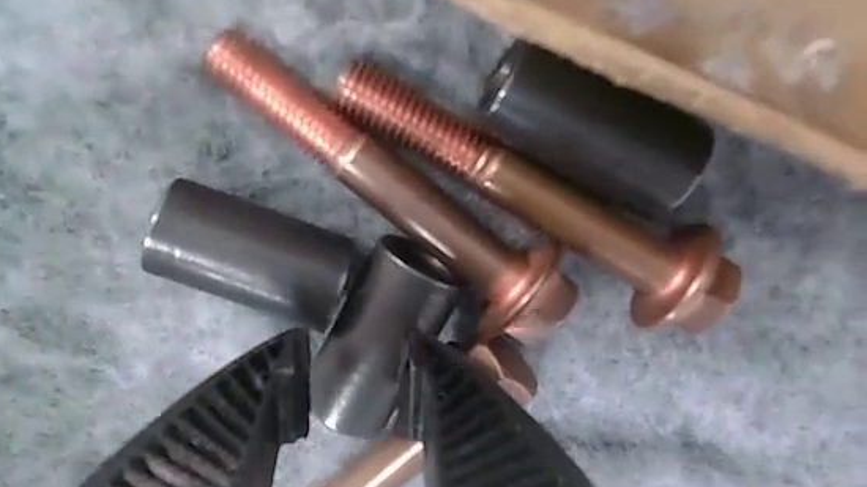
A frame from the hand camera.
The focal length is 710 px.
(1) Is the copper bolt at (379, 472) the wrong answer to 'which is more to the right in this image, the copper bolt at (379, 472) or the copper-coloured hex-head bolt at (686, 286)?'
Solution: yes
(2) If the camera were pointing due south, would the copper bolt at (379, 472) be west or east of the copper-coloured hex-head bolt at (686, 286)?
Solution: east
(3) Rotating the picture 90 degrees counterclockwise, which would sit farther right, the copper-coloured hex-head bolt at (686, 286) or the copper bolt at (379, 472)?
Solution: the copper bolt
